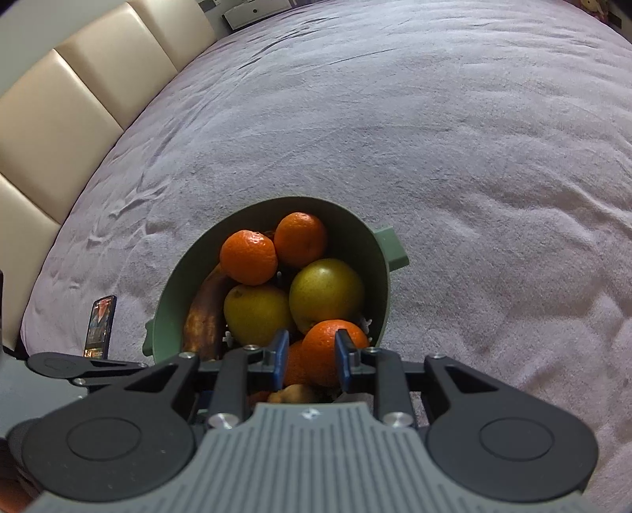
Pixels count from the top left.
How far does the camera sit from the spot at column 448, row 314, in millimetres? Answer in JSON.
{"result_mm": 221}
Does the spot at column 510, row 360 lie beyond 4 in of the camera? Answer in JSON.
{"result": true}
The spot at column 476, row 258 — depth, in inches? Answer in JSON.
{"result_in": 9.1}
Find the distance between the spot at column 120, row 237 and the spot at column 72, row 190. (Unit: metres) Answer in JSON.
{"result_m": 0.601}
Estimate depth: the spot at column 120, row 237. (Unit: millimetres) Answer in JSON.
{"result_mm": 486}
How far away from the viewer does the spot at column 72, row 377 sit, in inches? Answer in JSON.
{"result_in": 4.7}
